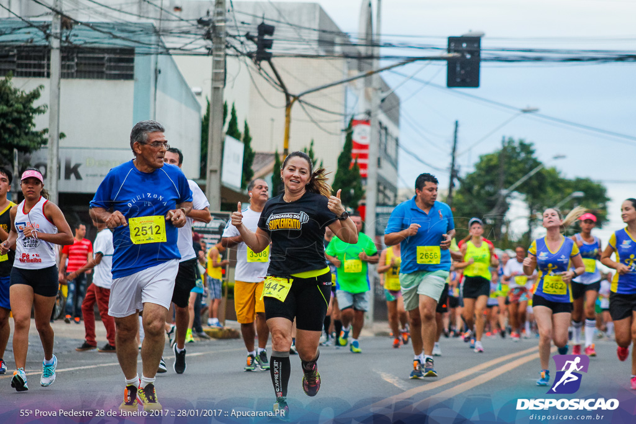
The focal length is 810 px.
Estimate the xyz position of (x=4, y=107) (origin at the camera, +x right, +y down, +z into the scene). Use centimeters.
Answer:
(-722, -242, 1875)

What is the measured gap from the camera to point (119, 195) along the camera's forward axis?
5754 millimetres

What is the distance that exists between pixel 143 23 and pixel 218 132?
8162mm

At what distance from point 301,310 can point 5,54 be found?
18679 mm

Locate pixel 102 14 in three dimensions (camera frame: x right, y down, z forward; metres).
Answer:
(-5.93, -5.44, 22.42)

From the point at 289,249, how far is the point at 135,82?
17.8 meters

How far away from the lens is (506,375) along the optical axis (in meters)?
9.69

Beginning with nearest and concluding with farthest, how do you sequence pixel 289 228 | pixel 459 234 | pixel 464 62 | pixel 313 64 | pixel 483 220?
pixel 289 228, pixel 459 234, pixel 483 220, pixel 464 62, pixel 313 64

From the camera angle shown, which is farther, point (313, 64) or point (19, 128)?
point (313, 64)

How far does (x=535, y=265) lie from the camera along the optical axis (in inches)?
361

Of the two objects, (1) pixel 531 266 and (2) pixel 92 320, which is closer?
(1) pixel 531 266

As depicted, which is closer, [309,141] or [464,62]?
[464,62]

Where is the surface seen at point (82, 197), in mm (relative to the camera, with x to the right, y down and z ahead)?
(-6339, -401, 21875)

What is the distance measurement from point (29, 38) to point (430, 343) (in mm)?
15502

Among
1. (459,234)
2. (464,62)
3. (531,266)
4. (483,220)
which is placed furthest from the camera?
(464,62)

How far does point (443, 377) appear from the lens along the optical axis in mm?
9016

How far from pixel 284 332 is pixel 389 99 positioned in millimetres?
51624

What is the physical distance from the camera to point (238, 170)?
26453 mm

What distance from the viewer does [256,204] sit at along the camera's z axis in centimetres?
910

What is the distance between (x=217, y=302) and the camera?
16.9m

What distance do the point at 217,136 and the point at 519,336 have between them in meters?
9.34

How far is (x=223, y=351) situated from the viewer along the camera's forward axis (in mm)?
12656

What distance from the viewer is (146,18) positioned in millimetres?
22953
